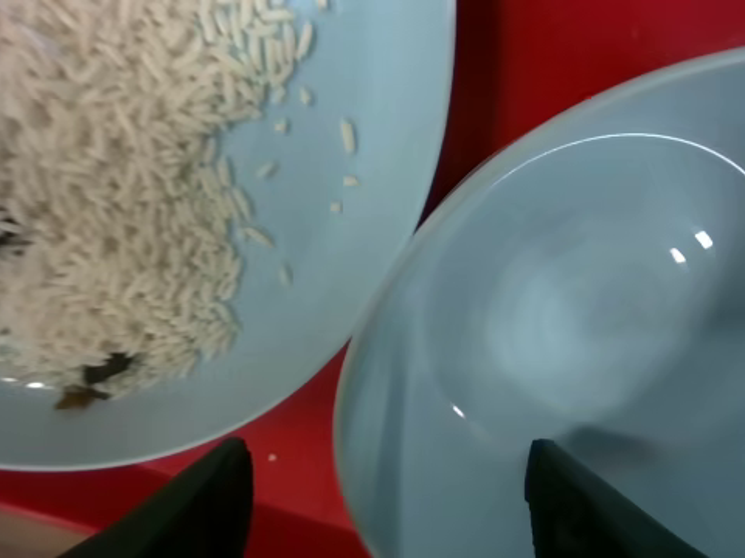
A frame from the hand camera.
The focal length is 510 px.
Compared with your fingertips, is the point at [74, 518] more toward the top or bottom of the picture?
bottom

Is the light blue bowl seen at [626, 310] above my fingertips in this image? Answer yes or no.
yes

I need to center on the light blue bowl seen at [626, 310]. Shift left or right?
right

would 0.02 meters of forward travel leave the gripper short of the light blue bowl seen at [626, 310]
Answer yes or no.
yes

